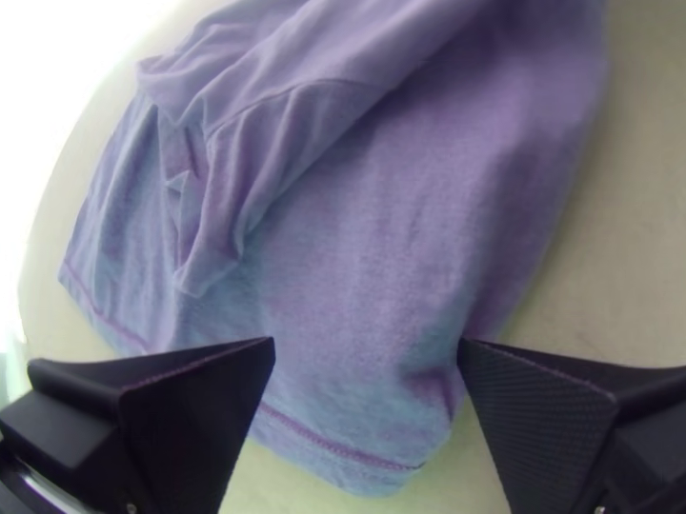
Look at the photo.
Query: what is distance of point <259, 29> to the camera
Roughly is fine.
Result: About 16 cm.
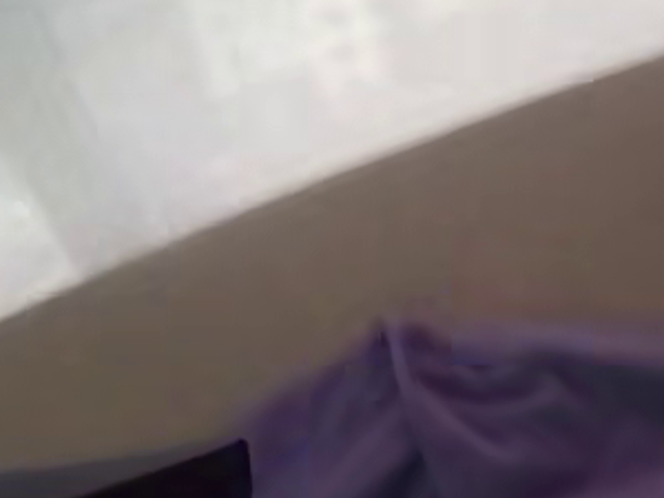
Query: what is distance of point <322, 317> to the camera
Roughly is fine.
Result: About 44 cm.
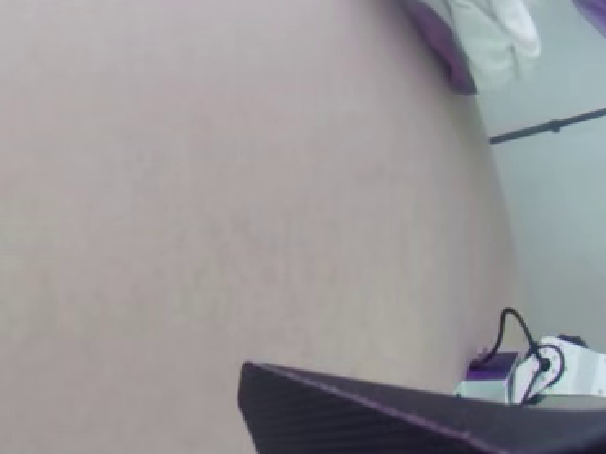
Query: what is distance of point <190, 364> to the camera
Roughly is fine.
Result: About 29 cm.
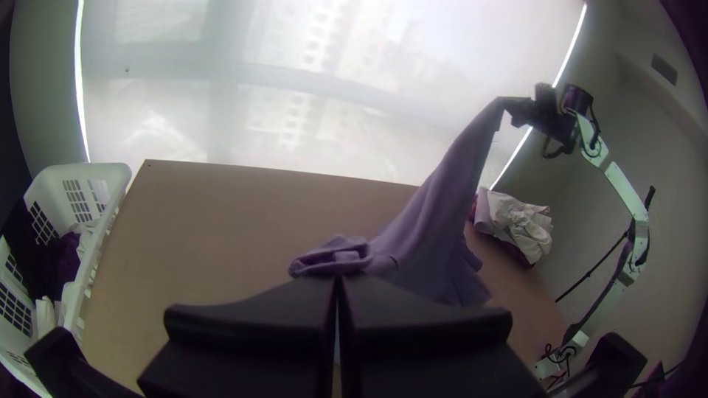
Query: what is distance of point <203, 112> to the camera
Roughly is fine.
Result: About 70 cm.
